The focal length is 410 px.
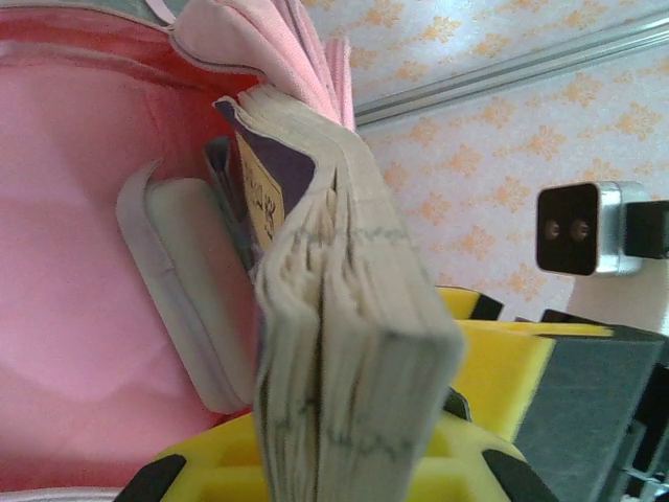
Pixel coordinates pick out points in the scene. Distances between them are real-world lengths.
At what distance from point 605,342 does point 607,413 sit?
0.067ft

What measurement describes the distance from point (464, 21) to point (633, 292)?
0.532m

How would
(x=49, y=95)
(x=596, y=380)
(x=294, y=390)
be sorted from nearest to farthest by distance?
1. (x=294, y=390)
2. (x=596, y=380)
3. (x=49, y=95)

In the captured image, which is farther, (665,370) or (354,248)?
(665,370)

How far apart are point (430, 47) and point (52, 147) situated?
568mm

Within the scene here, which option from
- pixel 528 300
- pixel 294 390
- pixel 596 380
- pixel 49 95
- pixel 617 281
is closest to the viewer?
pixel 294 390

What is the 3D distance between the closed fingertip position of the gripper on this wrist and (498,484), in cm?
4.5

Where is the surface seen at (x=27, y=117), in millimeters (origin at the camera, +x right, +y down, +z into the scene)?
(-148, -66, 200)

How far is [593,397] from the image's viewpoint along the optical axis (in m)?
0.113

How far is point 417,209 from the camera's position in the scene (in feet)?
2.345

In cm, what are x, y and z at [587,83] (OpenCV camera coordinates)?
(39.9, -26.1, 62.8)

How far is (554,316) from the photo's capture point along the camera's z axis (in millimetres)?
180

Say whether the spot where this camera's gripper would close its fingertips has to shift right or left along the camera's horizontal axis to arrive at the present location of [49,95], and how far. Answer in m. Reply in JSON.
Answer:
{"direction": "left", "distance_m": 0.143}

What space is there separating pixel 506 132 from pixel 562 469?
0.655 metres

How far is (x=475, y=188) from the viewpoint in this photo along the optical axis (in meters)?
0.680

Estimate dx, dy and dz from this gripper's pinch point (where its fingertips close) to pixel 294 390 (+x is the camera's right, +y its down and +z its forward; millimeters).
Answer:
(-6, -16, -39)

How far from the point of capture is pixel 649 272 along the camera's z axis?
163mm

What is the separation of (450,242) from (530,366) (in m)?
0.595

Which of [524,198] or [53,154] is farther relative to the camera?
[524,198]

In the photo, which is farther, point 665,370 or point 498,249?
point 498,249

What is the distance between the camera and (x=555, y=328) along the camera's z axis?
124 mm

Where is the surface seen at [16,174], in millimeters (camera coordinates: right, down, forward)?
(-152, -38, 197)

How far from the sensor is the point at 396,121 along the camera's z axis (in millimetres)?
756

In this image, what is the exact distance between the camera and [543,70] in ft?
2.102

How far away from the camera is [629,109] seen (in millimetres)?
601

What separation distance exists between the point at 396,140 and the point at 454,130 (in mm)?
102

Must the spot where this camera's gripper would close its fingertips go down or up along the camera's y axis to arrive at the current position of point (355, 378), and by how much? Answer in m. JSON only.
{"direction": "up", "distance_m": 0.019}
